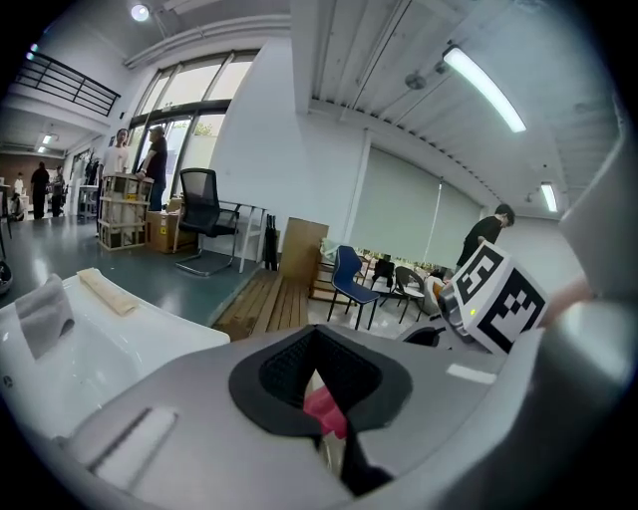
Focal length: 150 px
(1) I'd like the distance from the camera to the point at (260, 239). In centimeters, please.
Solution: Roughly 198.1 centimeters from the viewpoint.
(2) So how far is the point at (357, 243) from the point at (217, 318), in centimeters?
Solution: About 218.0 centimeters.
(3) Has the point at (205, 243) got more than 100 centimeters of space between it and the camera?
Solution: Yes
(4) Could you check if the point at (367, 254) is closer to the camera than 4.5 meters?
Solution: Yes
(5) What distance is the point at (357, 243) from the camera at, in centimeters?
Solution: Estimated at 245.5 centimeters.
